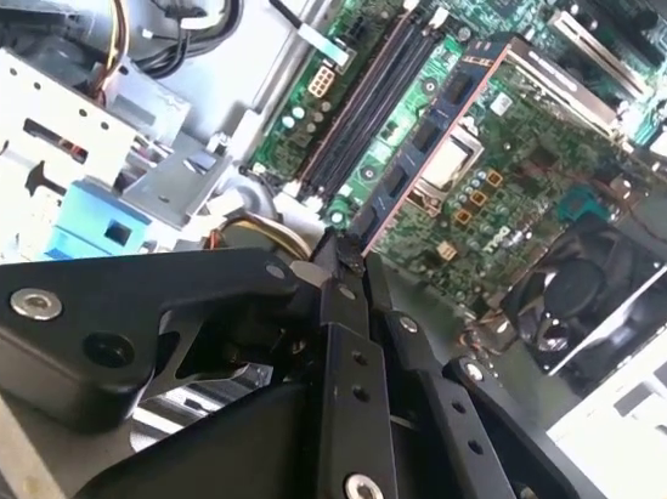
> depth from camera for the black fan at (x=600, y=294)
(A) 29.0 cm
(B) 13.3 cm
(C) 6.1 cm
(A)
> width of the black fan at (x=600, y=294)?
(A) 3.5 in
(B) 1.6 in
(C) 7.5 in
(A)
